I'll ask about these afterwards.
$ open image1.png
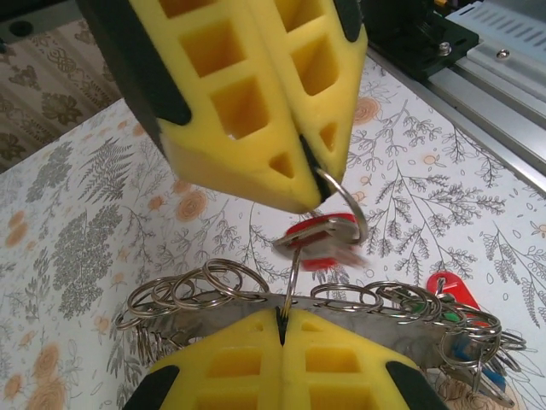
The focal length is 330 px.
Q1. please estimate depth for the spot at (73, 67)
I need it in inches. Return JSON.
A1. {"result_in": 23.1}

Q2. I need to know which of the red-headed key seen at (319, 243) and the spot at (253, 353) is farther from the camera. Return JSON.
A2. {"result": "red-headed key seen at (319, 243)"}

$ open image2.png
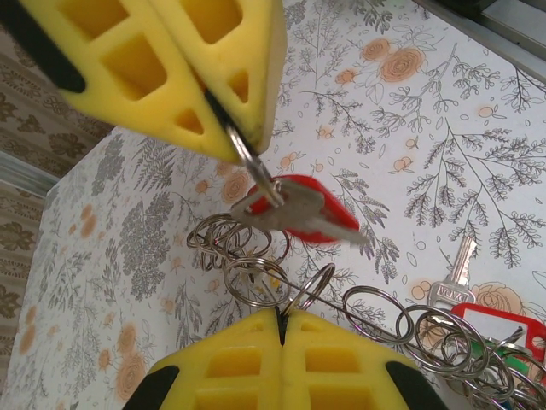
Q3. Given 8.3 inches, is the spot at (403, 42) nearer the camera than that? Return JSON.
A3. {"result": false}

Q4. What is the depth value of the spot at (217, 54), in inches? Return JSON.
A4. {"result_in": 2.6}

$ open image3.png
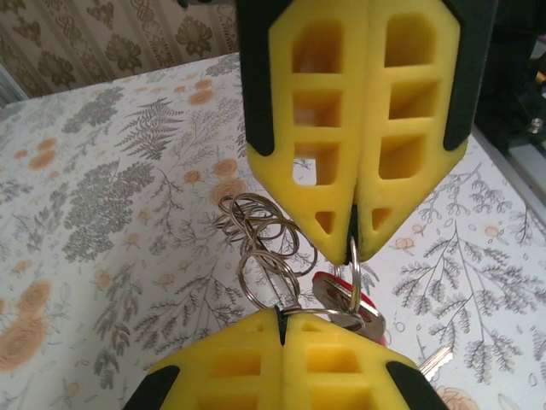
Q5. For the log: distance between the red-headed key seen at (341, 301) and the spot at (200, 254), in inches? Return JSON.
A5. {"result_in": 8.3}

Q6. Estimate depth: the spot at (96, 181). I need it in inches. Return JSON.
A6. {"result_in": 15.9}

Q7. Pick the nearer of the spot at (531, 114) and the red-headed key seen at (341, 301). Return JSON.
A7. {"result": "red-headed key seen at (341, 301)"}

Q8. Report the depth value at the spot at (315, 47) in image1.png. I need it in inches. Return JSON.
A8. {"result_in": 2.8}

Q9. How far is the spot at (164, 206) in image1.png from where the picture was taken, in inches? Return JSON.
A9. {"result_in": 14.9}

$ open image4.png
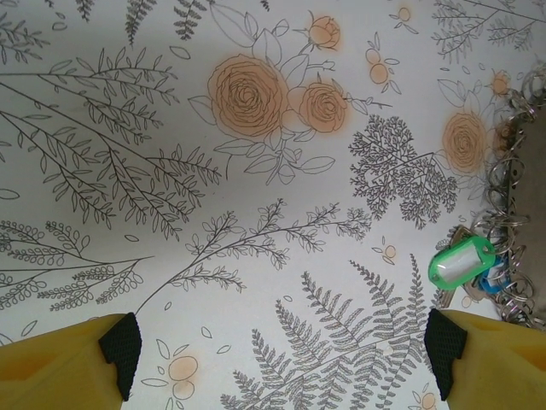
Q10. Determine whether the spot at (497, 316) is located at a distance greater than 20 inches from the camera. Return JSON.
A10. {"result": false}

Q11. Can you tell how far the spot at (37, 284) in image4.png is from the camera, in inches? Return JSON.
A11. {"result_in": 5.1}

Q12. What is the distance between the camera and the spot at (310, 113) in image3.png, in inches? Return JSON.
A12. {"result_in": 3.1}

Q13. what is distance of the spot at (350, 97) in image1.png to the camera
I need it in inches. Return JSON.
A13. {"result_in": 2.9}

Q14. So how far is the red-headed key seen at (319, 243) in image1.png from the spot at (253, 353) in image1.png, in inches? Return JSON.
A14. {"result_in": 1.6}

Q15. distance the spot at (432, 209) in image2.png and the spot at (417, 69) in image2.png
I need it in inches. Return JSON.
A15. {"result_in": 5.4}

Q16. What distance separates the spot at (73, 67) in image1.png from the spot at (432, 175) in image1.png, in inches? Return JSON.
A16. {"result_in": 24.6}

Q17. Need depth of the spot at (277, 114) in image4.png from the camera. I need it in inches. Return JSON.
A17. {"result_in": 6.5}

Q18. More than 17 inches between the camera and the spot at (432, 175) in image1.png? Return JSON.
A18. {"result": false}

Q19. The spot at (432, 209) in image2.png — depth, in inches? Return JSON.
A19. {"result_in": 9.2}

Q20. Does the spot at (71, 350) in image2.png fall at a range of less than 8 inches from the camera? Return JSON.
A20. {"result": false}

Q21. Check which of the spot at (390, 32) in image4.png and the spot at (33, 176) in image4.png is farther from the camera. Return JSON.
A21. {"result": "spot at (390, 32) in image4.png"}

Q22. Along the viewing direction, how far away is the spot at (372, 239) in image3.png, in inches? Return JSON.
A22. {"result_in": 3.2}

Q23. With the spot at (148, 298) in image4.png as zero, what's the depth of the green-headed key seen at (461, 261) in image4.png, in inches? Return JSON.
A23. {"result_in": 2.7}

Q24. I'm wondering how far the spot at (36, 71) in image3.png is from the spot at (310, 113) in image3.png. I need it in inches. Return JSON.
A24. {"result_in": 30.5}

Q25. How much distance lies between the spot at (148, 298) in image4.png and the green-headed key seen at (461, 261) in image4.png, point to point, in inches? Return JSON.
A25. {"result_in": 7.4}

